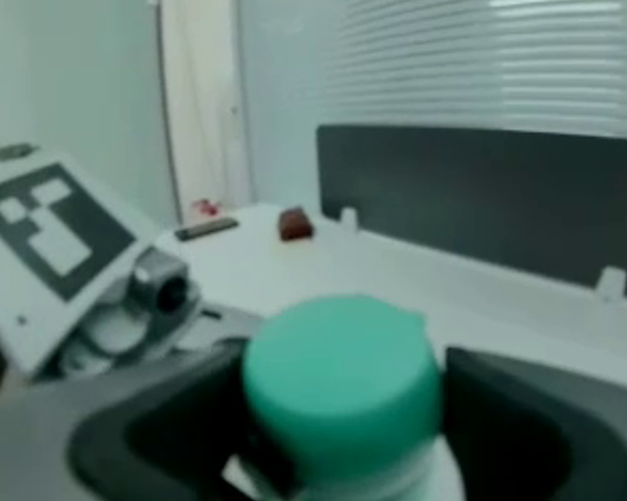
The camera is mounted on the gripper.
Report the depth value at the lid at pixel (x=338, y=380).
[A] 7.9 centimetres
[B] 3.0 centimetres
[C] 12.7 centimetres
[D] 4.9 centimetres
A
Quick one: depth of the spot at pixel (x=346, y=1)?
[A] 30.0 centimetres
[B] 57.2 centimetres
B
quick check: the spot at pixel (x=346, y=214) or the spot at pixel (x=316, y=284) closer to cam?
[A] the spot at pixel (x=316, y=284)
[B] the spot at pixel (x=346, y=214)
A
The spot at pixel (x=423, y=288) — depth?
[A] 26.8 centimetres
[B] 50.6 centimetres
B
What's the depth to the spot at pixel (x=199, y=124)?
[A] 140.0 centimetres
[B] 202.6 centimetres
B
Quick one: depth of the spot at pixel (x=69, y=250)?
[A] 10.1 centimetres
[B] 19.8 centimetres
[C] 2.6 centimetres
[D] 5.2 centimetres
A
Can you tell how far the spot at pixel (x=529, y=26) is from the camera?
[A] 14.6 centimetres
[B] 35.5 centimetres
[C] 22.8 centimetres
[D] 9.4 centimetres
B
